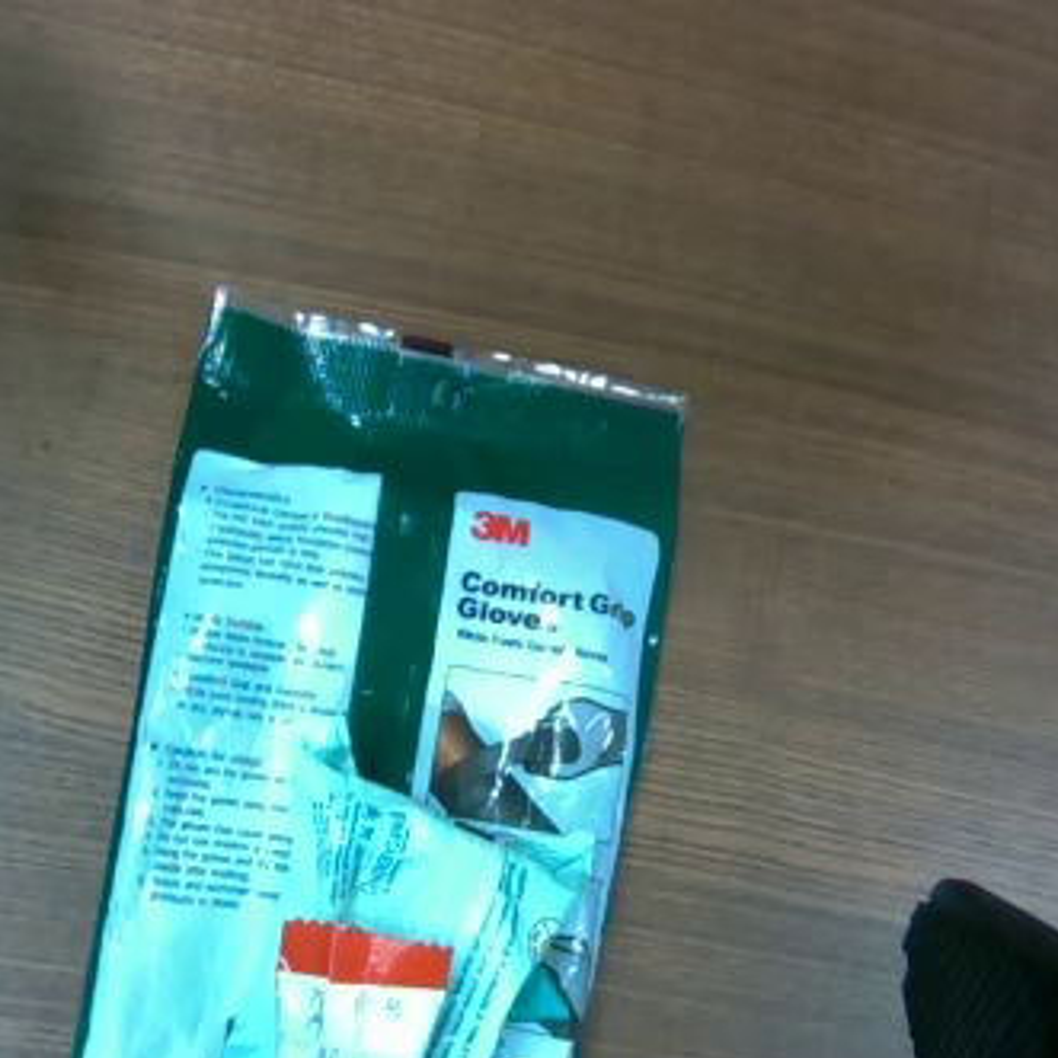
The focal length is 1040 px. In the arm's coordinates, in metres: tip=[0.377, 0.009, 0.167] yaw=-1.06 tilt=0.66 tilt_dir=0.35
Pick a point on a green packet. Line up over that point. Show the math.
Green packet: pixel (417, 560)
Spot straight below the gripper: (302, 843)
Offset right in the picture: about 0.028 m
Offset up in the picture: about 0.073 m
Picture right, in the arm's axes = (cos(yaw), sin(yaw)) = (cos(-1.06), sin(-1.06)) = (0.489, -0.872)
Picture up, in the arm's axes = (-sin(yaw), cos(yaw)) = (0.872, 0.489)
Move = offset right * picture right + offset up * picture up = 0.028 * (0.489, -0.872) + 0.073 * (0.872, 0.489) = (0.077, 0.011) m
New position = tip + move = (0.377, 0.009) + (0.077, 0.011) = (0.454, 0.020) m
Distance to move = sqrt(0.077^2 + 0.011^2) = 0.078 m
Already lined up (within 0.02 m)? 0.078 >= 0.02, so no
